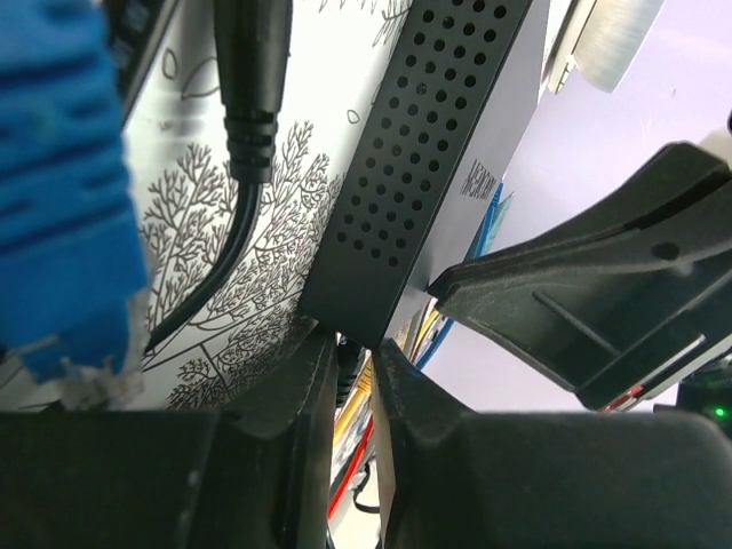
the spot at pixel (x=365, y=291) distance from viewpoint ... 4.5in
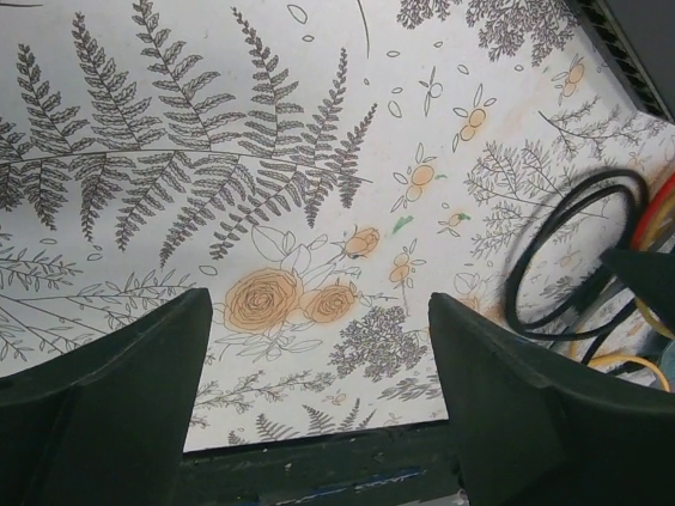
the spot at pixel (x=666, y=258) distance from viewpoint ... 12.9in
